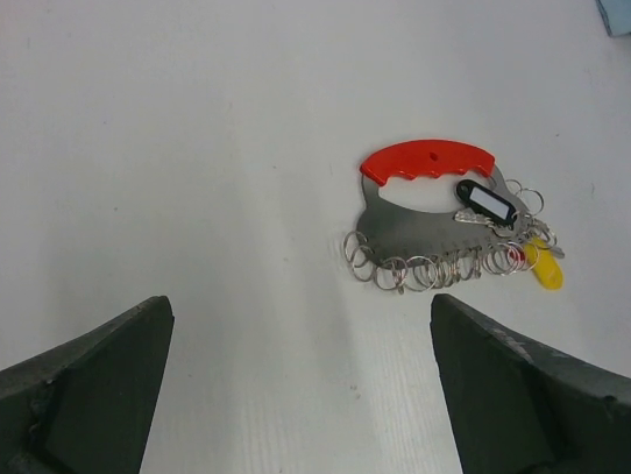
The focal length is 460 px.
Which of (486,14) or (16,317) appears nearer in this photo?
(16,317)

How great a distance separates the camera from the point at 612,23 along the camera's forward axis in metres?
0.495

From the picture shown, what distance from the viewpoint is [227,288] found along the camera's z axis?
0.241 metres

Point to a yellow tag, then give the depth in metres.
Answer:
[544,273], 0.339 metres

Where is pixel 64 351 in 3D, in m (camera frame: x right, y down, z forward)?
(-0.054, 0.025, 0.095)

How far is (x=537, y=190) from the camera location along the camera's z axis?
0.368 metres

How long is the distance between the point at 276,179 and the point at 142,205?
0.079 m

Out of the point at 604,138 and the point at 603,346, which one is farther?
the point at 604,138

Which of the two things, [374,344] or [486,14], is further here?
[486,14]

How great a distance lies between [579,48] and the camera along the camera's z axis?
1.523 feet

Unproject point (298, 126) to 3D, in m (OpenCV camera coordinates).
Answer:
(-0.011, -0.071, 0.293)

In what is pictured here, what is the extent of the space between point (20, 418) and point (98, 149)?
0.642 ft

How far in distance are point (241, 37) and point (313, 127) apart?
0.075m

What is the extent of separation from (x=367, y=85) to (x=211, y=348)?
21.3 cm

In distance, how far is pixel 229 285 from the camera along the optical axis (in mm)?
241

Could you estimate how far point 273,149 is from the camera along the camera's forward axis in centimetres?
27.9

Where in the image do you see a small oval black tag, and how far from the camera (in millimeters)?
(486, 200), 331 millimeters

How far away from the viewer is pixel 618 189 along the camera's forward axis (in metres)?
0.418

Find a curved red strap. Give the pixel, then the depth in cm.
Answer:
(430, 161), 32.4 cm

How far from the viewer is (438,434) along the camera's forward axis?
0.870 ft
